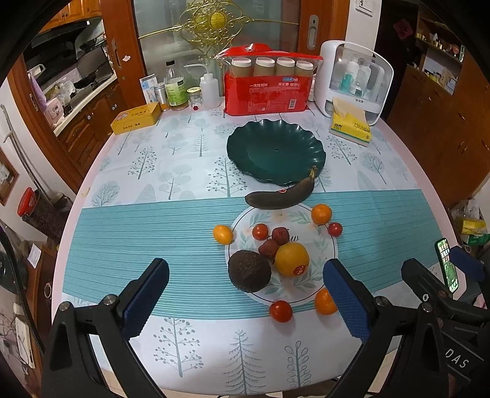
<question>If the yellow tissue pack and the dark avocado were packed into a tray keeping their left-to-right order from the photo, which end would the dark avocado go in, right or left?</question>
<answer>left</answer>
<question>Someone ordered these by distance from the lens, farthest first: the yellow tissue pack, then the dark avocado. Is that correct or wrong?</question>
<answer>correct</answer>
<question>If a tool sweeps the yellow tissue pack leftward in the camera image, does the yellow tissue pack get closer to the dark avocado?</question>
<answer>yes</answer>
